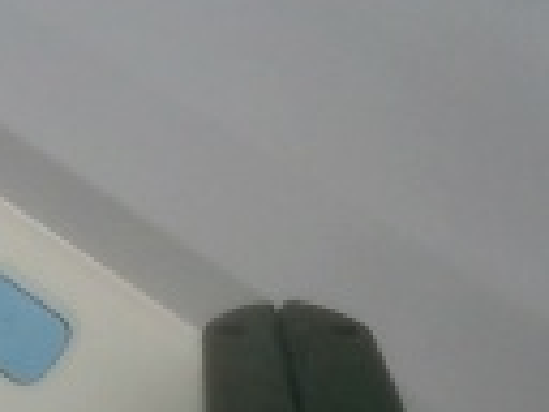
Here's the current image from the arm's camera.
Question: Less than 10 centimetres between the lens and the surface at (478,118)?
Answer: No.

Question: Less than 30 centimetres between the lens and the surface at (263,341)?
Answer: Yes.

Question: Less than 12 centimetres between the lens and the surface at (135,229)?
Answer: No.

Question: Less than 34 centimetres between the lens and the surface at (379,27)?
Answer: Yes.

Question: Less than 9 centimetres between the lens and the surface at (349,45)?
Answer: No.

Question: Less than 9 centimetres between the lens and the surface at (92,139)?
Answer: No.

